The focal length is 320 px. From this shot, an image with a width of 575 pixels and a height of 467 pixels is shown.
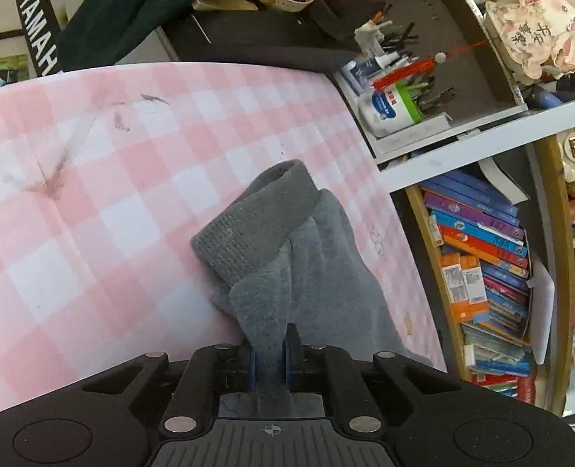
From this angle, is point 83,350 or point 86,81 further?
point 86,81

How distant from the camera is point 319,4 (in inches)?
13.07

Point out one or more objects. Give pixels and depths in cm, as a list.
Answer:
- bench (41, 217): 10.2 cm

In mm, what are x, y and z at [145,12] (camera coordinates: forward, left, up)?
(208, 122, 200)

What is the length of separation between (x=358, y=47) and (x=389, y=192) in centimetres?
26.0

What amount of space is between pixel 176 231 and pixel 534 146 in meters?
0.655

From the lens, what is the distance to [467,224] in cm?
56.2

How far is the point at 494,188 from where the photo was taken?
51.7 cm

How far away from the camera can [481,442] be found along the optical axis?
0.147 feet

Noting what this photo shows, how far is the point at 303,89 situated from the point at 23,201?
1.116 ft

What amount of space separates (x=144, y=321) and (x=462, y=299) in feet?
2.040

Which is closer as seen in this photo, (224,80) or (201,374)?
(201,374)

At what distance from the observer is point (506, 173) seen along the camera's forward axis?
17.93 inches

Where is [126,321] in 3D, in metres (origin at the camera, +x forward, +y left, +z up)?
(0.122, 0.070, -0.038)

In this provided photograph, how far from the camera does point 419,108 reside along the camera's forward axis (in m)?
0.600

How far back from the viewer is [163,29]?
23.2 centimetres

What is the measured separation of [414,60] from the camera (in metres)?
0.559

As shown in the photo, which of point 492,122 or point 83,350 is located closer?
point 83,350
